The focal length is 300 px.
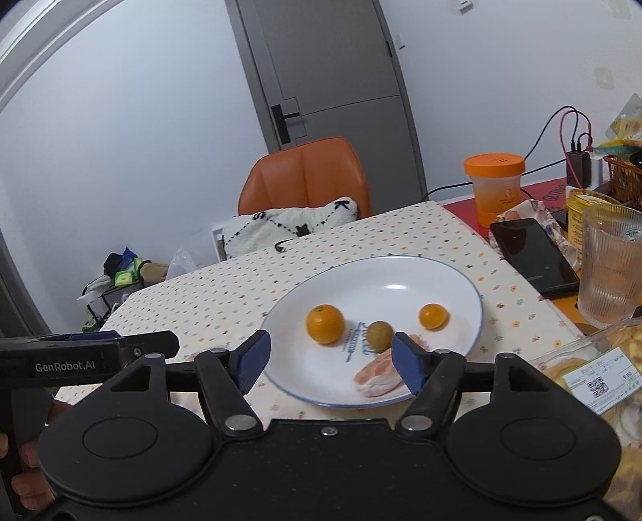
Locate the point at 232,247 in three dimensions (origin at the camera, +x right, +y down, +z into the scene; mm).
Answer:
(-322, -57, 956)

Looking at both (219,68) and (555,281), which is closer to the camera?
(555,281)

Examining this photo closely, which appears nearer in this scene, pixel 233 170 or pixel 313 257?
pixel 313 257

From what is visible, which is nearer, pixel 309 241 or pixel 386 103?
pixel 309 241

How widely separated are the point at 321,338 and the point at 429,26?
142.1cm

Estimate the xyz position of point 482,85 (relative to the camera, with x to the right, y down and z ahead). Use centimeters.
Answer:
(57.1, -67.3, 86.4)

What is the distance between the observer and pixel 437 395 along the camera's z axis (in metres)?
0.067

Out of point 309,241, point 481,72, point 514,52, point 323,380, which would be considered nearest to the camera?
point 323,380

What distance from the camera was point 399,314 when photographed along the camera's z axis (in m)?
0.298

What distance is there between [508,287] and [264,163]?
956mm

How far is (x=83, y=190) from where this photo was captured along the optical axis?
1528 millimetres

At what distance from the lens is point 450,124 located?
4.024 feet

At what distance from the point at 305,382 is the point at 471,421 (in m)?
0.207

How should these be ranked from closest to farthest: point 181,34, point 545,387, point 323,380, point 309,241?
point 545,387 → point 323,380 → point 309,241 → point 181,34

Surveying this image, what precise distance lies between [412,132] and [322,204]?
1.033 metres

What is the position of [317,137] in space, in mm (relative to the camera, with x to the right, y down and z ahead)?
(-69, -741, 1628)

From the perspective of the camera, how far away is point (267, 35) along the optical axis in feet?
4.342

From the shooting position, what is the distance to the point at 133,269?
166.1 centimetres

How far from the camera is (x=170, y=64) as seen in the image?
4.317ft

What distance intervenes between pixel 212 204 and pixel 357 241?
1.475m

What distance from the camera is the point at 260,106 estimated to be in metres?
1.508

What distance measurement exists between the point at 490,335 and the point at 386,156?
5.430 feet

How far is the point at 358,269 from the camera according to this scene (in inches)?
13.72
